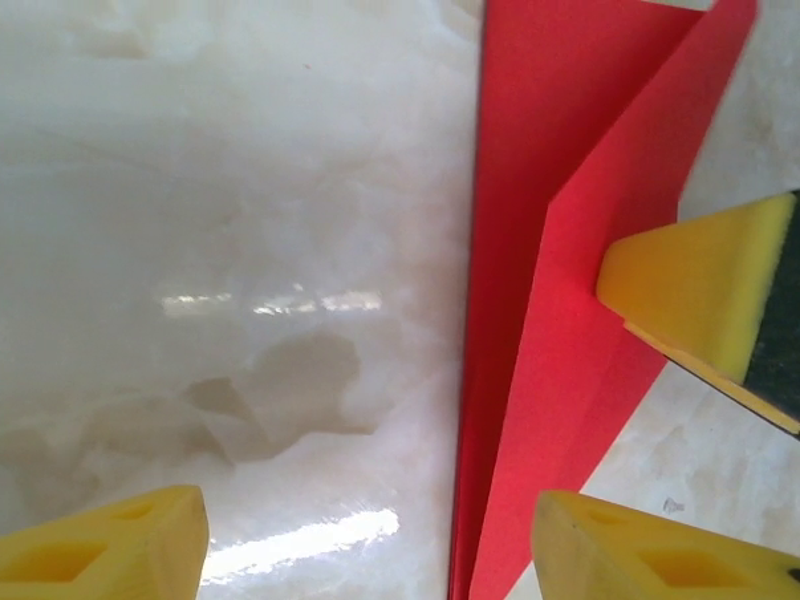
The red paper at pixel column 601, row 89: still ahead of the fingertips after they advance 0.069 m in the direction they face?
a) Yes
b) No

a)

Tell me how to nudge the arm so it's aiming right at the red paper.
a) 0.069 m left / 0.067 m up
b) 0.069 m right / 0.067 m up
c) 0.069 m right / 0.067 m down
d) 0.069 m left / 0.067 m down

b)

